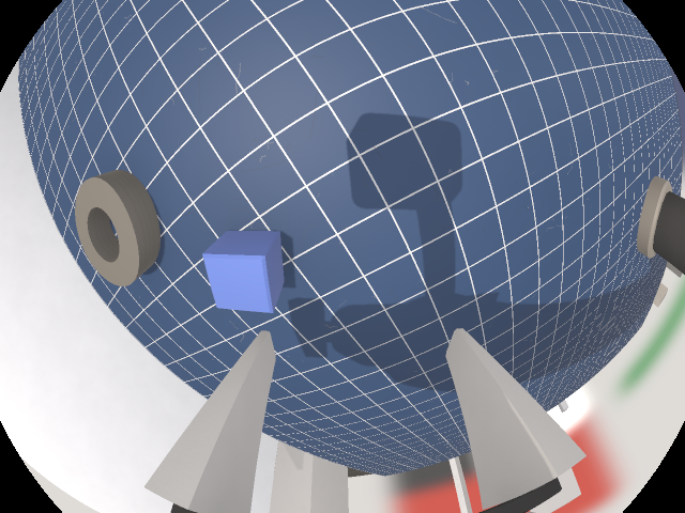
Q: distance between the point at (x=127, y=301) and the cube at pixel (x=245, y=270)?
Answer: Roughly 13.5 cm
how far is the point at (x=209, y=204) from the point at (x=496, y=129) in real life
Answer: Roughly 13.5 cm
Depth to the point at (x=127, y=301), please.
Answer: Roughly 12.2 cm
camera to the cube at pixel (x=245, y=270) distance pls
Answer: Roughly 8.0 cm
